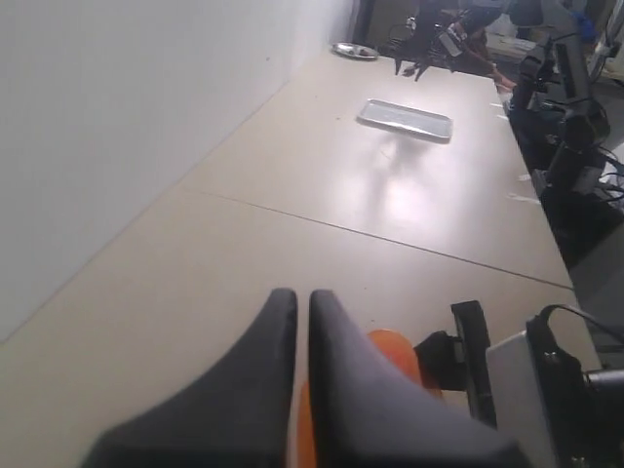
farther object (the spot at (167, 311) | the spot at (274, 18)):
the spot at (274, 18)
camera-to-spot at (120, 133) distance:
0.626 m
the spot at (391, 307) depth:
0.663 m
straight-line distance the spot at (120, 133) to the spot at (533, 305):
0.641 m
the spot at (560, 320) depth (from camera):
0.728 m
